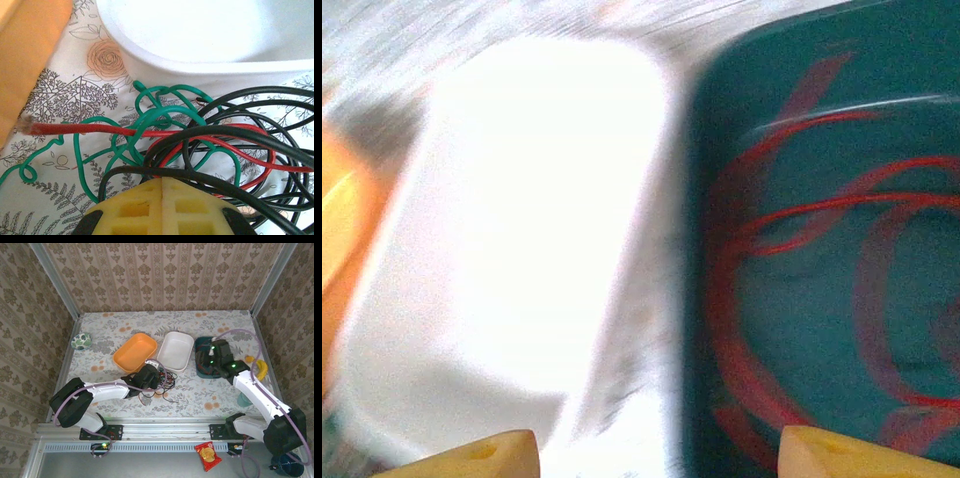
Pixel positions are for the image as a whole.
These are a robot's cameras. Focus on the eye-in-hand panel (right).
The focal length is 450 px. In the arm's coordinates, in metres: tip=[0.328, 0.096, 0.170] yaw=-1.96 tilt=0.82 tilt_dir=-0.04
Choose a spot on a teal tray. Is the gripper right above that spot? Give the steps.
Teal tray: pixel (801, 116)
Spot straight below the gripper: (760, 436)
Offset right in the picture ≈ 0.041 m
Offset up in the picture ≈ 0.175 m
Picture right, in the arm's axes = (cos(yaw), sin(yaw)) = (cos(-1.96), sin(-1.96)) = (-0.379, -0.925)
Picture up, in the arm's axes = (-sin(yaw), cos(yaw)) = (0.925, -0.379)
Move = offset right × picture right + offset up × picture up = 0.041 × (-0.379, -0.925) + 0.175 × (0.925, -0.379) = (0.146, -0.104) m
New position = tip + move = (0.328, 0.096) + (0.146, -0.104) = (0.474, -0.008) m
Distance to move = √(0.146² + (-0.104)²) = 0.179 m
Lined up (within 0.02 m)? 0.179 ≥ 0.02, so no
